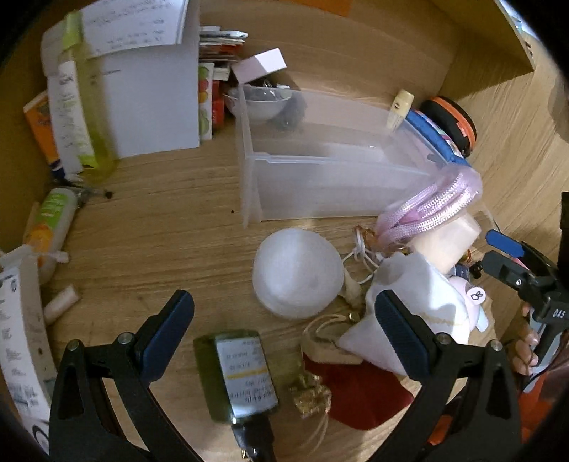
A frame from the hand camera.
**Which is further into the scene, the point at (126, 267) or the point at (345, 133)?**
point at (345, 133)

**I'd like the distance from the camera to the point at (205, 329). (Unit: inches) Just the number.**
5.3

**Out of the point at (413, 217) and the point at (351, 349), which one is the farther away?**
point at (413, 217)

